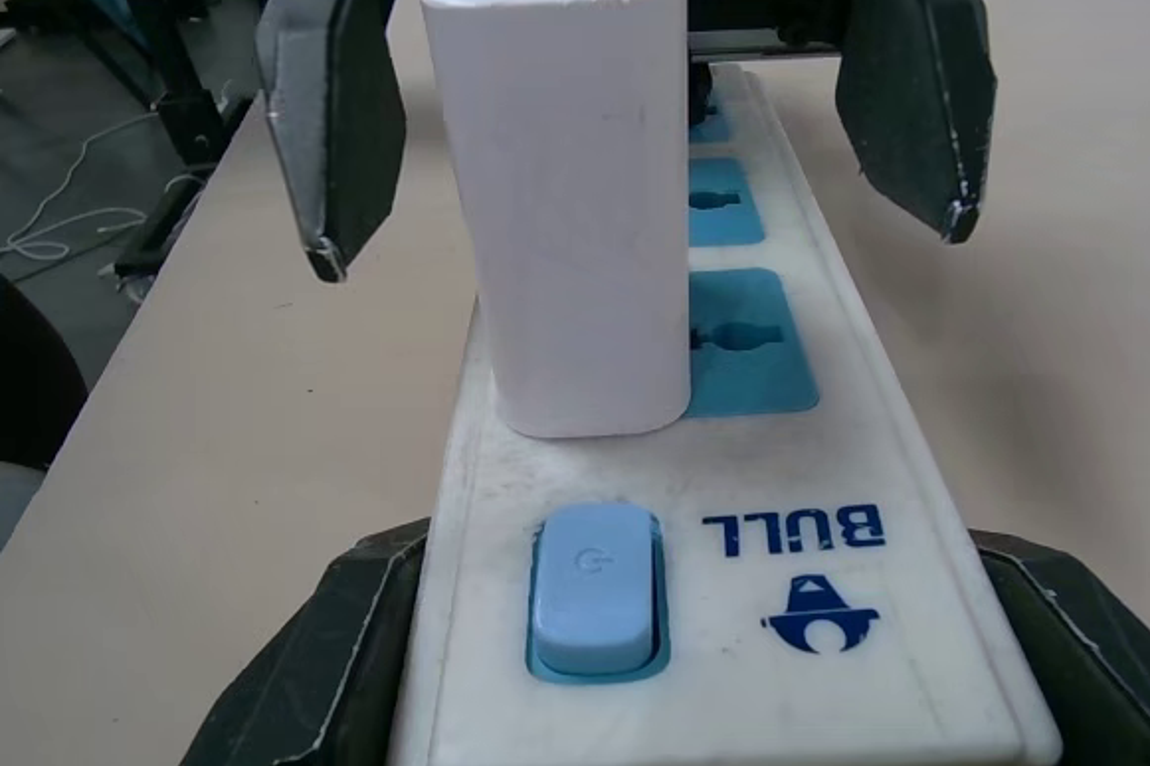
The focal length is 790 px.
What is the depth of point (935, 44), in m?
0.094
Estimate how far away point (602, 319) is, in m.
0.083
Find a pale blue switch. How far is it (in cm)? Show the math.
Pixel: (596, 582)
Endpoints: (535, 588), (652, 588)
Size in pixels = 652 - 535 = 117 px
Actual size ≈ 1.1 cm
Distance = focal length · actual size / size in pixels = 790 · 1.1 / 117 = 7.4 cm
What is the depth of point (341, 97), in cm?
8.6
